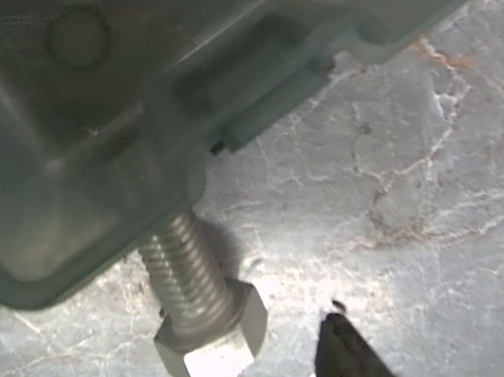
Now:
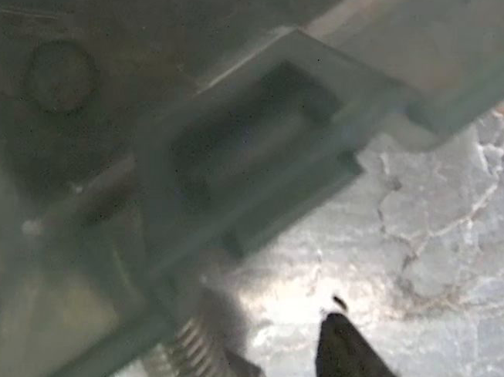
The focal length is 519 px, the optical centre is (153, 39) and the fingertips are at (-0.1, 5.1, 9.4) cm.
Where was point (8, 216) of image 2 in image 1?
[34, 156]
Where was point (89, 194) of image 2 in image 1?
[103, 137]
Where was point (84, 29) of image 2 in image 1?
out of view
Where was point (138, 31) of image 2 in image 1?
out of view
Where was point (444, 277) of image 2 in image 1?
[409, 210]
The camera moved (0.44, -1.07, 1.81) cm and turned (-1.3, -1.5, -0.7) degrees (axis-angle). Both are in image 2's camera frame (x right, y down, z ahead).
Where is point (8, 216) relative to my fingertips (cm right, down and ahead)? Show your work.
Match in image 1: (34, 156)
Lens distortion: small
With the camera's turn undone = (34, 156) rotated by (1.3, 1.5, 0.7) degrees = (47, 142)
Shift in y = 142 − 216 = -74 px
Pixels from centre = 142 − 39 = 103 px
Depth = (focal length × move down − pixels from centre × move ahead) ÷ shift = (519 × (-1.07) − 103 × 1.81) ÷ (-74) = (-555.33 − 186.43) ÷ (-74) = -741.76 ÷ (-74) = 10.0 cm
Right of the camera ≈ -2.8 cm
Down from the camera ≈ 3.2 cm
From the fingertips = (right, down, depth) − fingertips = (-2.8, 3.2, 10.0) − (-0.1, 5.1, 9.4) = (-2.7, -1.9, 0.6) cm
Between the fingers? maybe
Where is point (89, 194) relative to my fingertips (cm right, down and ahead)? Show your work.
Match in image 1: (103, 137)
Lens distortion: small
With the camera's turn undone = (103, 137) rotated by (1.3, 1.5, 0.7) degrees = (116, 124)
Shift in y = 124 − 194 = -70 px
Pixels from centre = 124 − 39 = 85 px
Depth = (focal length × move down − pixels from centre × move ahead) ÷ shift = (519 × (-1.07) − 85 × 1.81) ÷ (-70) = (-555.33 − 153.85) ÷ (-70) = -709.18 ÷ (-70) = 10.1 cm
Right of the camera ≈ -1.3 cm
Down from the camera ≈ 2.8 cm
From the fingertips = (right, down, depth) − fingertips = (-1.3, 2.8, 10.1) − (-0.1, 5.1, 9.4) = (-1.2, -2.3, 0.7) cm
Between the fingers? no
